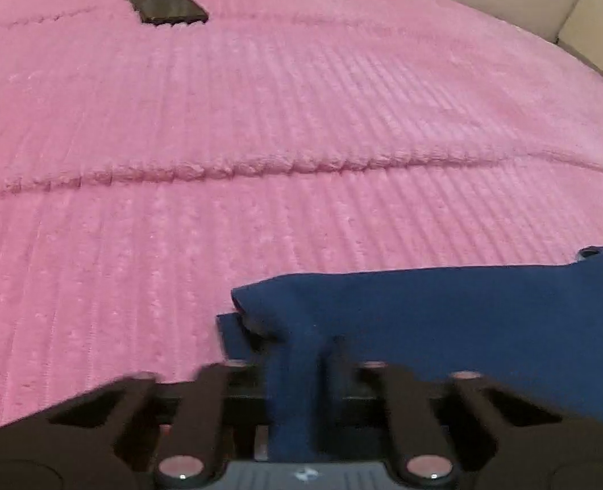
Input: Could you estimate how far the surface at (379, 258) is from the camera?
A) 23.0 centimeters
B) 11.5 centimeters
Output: A) 23.0 centimeters
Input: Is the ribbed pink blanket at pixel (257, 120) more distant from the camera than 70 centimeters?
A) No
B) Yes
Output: A) No
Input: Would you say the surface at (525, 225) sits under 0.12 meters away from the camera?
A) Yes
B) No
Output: B) No
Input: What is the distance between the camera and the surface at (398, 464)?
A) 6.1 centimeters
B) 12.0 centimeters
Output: A) 6.1 centimeters
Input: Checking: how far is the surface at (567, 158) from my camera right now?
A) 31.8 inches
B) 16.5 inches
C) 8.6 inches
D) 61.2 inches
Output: B) 16.5 inches
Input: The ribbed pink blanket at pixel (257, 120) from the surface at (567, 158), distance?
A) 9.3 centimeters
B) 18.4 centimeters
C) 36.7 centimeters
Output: C) 36.7 centimeters
